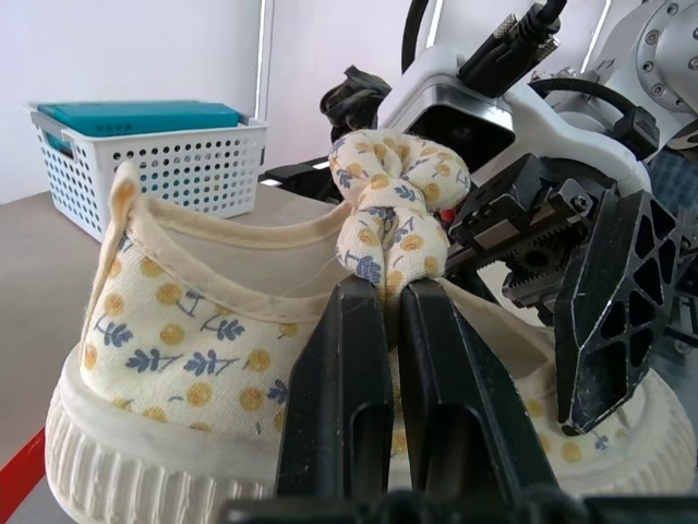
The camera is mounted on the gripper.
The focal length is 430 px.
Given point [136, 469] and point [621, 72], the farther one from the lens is point [621, 72].
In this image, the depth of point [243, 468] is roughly 0.09 m.
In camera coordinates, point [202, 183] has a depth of 0.52 m.
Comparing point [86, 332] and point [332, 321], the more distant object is point [86, 332].
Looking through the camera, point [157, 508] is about 0.09 m away.
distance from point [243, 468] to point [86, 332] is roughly 0.05 m
